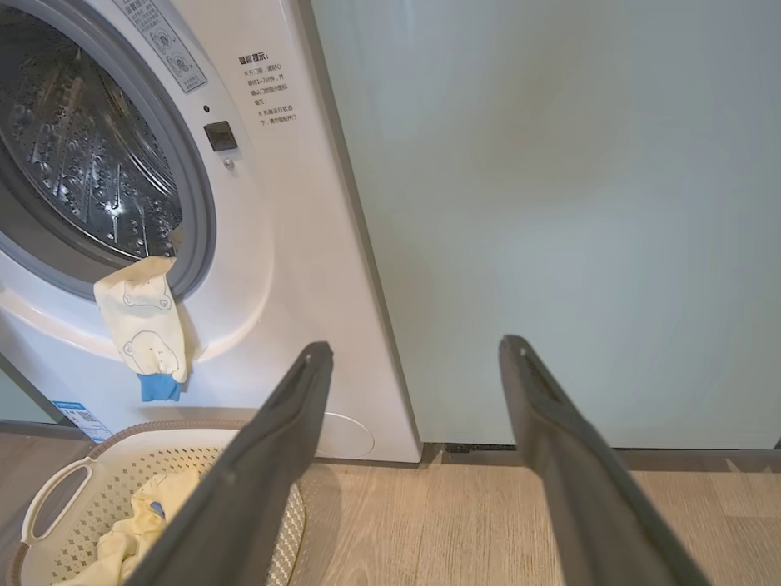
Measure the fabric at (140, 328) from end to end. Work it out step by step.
True span ≈ 13.9 cm
Opposite edges: (132, 265), (147, 374)
Apparent span = √((147 - 132)² + (374 - 265)²) = 110 px
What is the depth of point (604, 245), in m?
0.326
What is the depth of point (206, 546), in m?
0.057
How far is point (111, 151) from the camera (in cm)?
50.0
